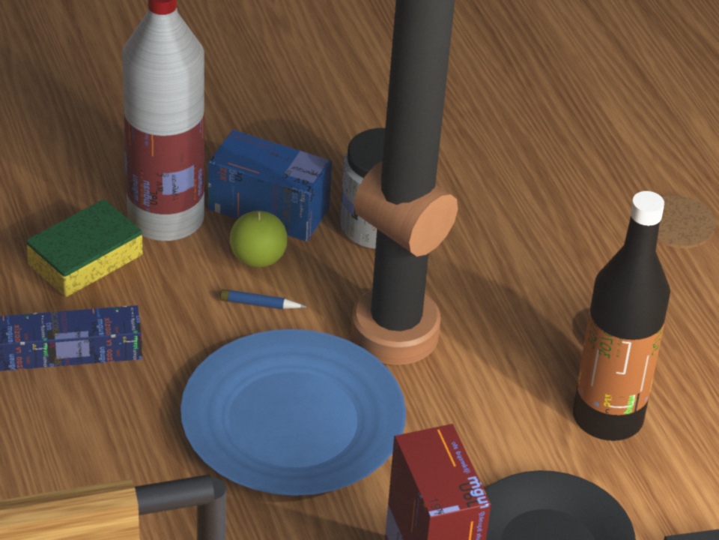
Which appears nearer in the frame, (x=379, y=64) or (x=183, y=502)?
(x=183, y=502)

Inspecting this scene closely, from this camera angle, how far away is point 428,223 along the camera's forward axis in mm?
2214

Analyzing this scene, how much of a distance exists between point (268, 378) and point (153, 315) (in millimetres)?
158

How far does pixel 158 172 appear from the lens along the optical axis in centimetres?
239.5

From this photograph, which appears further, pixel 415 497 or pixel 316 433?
pixel 316 433

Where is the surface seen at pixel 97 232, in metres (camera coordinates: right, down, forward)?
(-0.290, -0.042, 2.415)

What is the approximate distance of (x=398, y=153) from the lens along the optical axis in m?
2.16

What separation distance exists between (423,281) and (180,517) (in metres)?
0.36

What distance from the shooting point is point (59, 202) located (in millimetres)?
2502

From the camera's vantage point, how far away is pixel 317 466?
222.4 cm

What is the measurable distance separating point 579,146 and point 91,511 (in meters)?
1.12

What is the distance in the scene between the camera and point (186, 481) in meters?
1.68

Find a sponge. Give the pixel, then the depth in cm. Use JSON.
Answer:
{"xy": [85, 247], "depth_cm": 239.6}

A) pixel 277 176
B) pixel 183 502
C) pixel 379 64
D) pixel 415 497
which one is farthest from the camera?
pixel 379 64

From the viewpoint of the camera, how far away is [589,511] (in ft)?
7.20

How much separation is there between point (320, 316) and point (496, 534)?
0.35 meters

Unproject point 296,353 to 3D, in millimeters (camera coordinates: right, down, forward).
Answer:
(-68, 89, 2331)

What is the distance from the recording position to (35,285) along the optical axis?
240.3 cm

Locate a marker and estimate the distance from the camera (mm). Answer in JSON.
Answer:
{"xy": [258, 300], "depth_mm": 2388}
